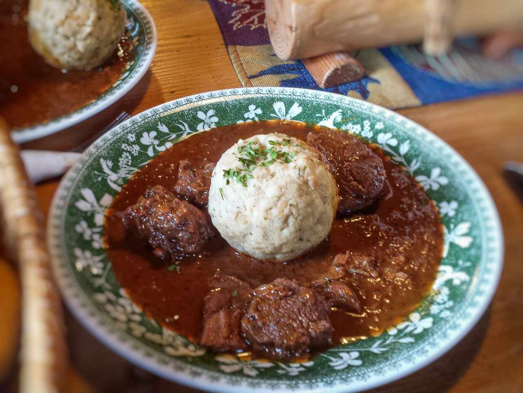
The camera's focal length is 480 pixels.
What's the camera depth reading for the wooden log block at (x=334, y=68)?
34.9 centimeters
